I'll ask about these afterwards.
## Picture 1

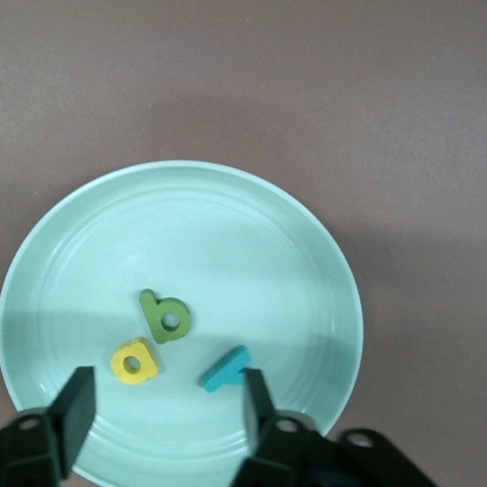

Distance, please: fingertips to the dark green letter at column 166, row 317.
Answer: 6.9 centimeters
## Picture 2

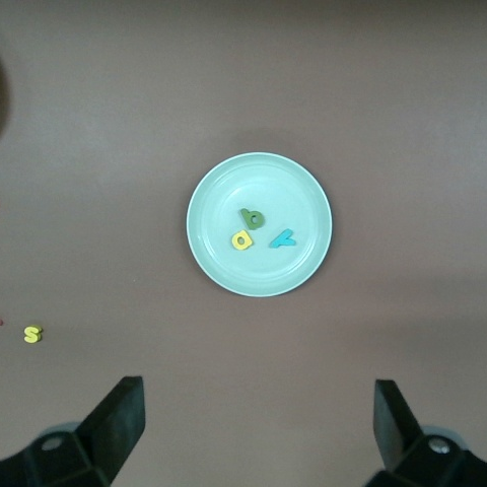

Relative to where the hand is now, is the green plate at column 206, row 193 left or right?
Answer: left
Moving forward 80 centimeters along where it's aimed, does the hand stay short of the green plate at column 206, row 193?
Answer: no
